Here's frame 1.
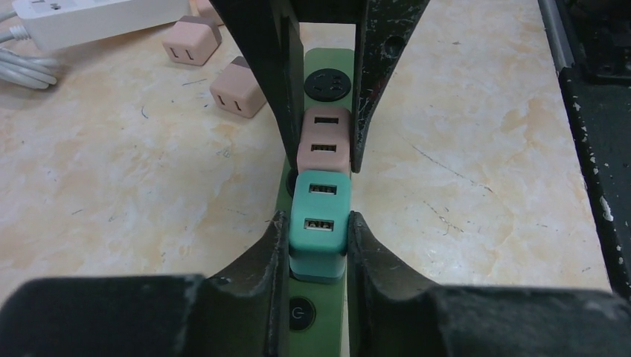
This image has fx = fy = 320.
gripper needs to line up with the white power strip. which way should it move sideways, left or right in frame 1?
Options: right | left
left
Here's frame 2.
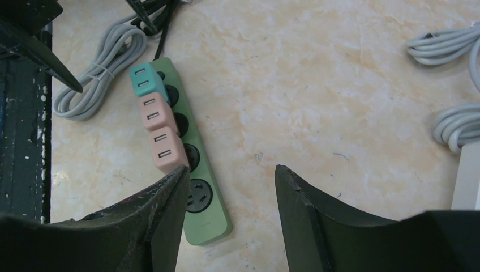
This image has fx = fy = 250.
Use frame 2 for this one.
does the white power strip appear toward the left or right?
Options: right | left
right
